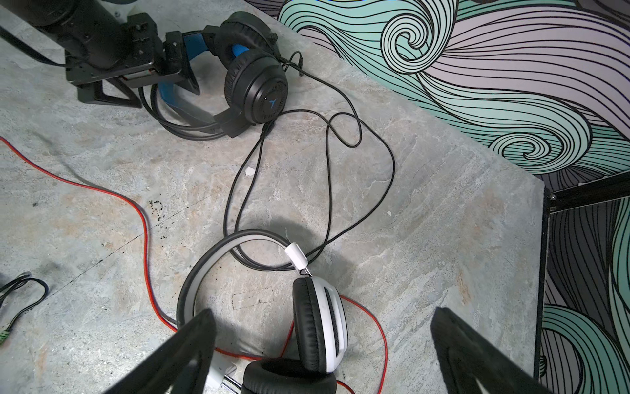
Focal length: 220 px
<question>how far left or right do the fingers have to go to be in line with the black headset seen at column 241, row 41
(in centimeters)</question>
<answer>Left 11.3 cm</answer>
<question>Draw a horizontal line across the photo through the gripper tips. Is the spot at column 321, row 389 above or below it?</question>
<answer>Below</answer>
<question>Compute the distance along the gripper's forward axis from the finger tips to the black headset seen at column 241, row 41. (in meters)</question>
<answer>0.313 m</answer>
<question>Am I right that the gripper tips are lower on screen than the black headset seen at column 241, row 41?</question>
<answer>Yes</answer>
